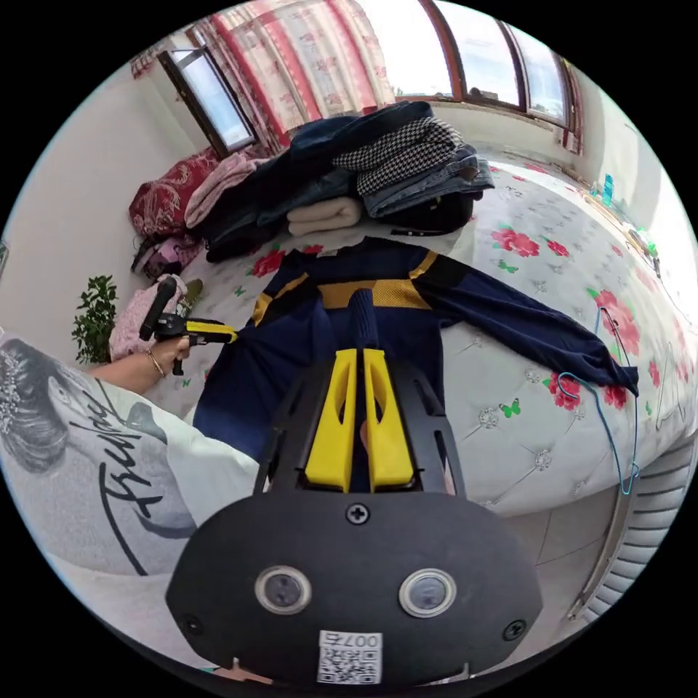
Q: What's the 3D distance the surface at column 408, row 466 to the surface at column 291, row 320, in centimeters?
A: 40.0 centimeters
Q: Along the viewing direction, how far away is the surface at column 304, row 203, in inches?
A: 19.8 inches
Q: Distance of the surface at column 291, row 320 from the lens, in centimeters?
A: 41.7 centimeters
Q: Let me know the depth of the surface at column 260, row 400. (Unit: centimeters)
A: 36.6 centimeters
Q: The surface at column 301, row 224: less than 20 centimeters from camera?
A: nope
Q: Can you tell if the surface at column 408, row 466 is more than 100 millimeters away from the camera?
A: nope
